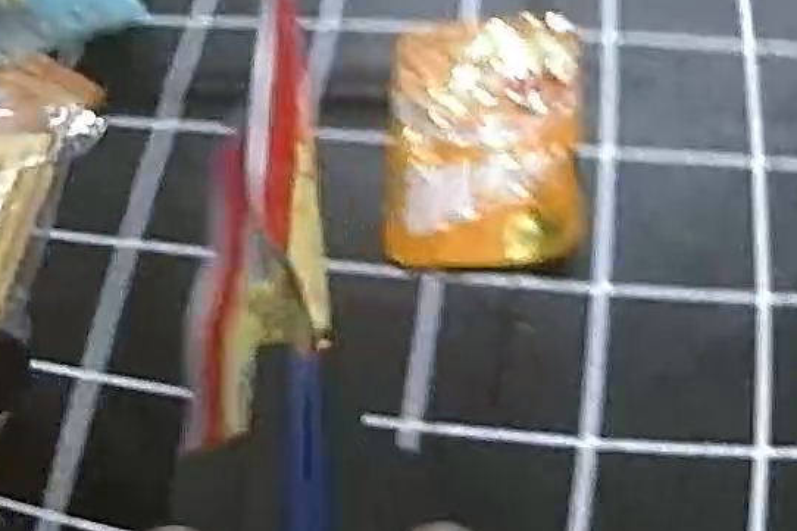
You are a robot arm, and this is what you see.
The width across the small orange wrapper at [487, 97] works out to 0.063 m.
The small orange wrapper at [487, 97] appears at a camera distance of 0.300 m.
